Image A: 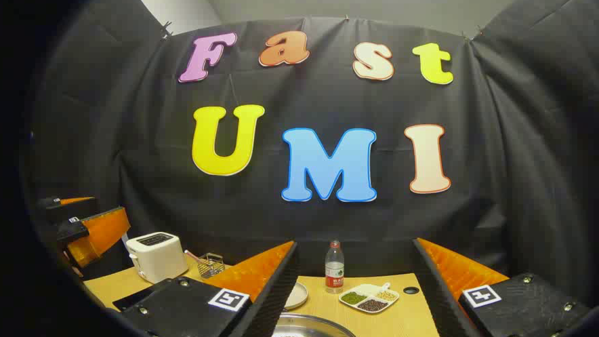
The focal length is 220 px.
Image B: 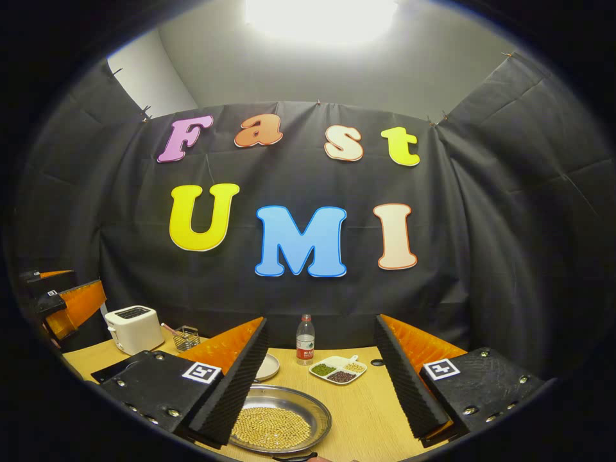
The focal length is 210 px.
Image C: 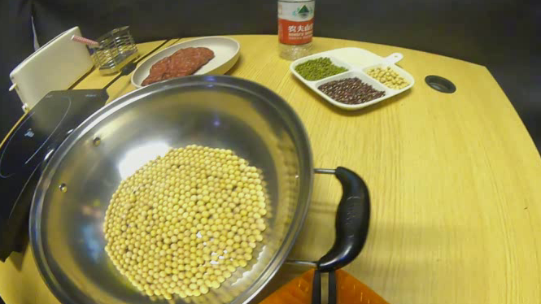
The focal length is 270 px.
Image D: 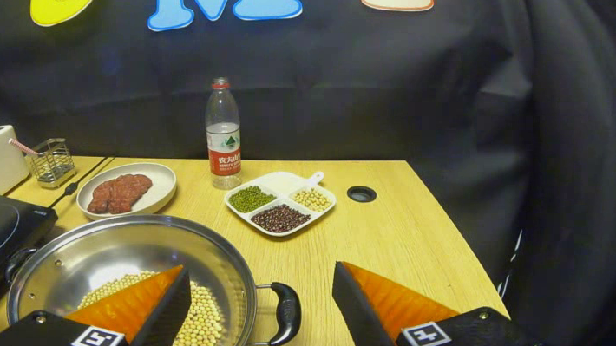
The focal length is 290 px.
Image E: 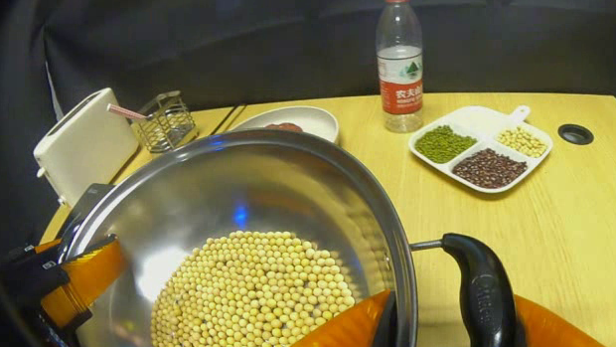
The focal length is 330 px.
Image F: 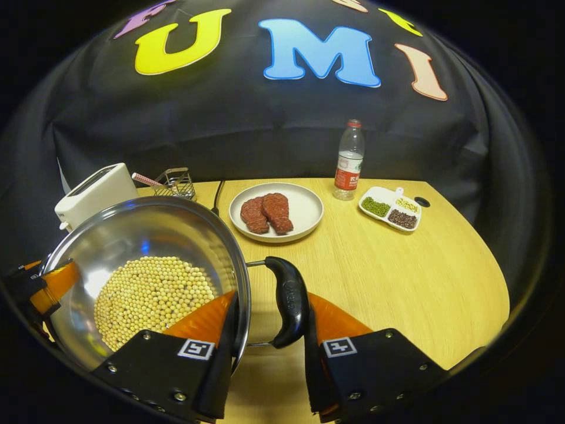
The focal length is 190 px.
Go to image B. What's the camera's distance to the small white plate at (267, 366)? The small white plate at (267, 366) sits about 54.6 cm away.
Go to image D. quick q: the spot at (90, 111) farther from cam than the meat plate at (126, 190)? yes
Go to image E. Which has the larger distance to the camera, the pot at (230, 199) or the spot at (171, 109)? That's the spot at (171, 109).
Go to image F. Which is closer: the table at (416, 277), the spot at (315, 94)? The table at (416, 277) is nearer.
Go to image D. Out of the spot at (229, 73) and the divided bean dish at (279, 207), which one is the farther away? That's the spot at (229, 73).
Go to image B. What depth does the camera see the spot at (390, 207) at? Its depth is about 81.1 cm.
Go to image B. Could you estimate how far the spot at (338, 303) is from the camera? 75.0 cm or so.
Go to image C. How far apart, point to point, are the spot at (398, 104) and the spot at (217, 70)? My estimate is 28.3 cm.
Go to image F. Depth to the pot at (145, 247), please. It's about 19.7 cm away.
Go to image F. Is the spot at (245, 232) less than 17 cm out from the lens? no
